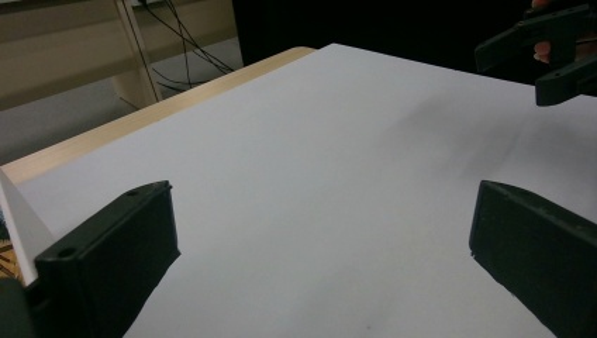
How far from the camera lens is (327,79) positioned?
0.52m

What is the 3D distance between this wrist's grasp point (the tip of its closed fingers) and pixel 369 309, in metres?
0.14

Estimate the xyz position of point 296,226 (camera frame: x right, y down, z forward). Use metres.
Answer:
(-0.002, 0.050, 0.271)

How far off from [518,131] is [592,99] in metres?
0.17

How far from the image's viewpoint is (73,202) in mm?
303

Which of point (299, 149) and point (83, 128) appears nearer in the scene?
point (299, 149)

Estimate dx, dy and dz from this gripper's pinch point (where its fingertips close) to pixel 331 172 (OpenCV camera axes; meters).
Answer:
(0.026, -0.004, 0.214)

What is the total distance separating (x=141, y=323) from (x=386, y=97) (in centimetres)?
40.7

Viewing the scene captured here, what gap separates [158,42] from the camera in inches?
59.92

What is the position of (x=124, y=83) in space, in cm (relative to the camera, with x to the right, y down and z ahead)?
(-102.0, -50.4, 178.5)

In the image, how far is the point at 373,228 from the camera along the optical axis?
0.27 m

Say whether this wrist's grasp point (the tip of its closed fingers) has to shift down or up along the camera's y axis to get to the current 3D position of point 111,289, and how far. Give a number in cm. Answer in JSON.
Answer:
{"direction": "down", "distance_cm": 1.8}

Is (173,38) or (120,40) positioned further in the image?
(173,38)

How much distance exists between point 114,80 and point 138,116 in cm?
171.5

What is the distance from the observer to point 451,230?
0.857ft

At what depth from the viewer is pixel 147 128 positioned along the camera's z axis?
41.2 centimetres

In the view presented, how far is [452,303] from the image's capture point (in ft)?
0.69

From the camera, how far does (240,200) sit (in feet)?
0.97

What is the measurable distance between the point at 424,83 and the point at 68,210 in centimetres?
50.3

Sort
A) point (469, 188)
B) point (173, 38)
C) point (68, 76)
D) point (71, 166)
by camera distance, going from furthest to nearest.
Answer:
point (173, 38)
point (68, 76)
point (71, 166)
point (469, 188)

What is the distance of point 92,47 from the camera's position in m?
1.34

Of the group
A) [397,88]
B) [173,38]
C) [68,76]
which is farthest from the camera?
[173,38]

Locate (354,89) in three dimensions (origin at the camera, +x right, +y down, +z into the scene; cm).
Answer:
(8.9, -12.7, 48.5)

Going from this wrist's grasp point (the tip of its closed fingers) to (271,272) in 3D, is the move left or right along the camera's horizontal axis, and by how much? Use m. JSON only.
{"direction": "left", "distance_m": 0.030}

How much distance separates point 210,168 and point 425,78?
383 mm

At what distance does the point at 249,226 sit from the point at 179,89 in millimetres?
1920

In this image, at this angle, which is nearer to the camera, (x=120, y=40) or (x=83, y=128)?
(x=120, y=40)
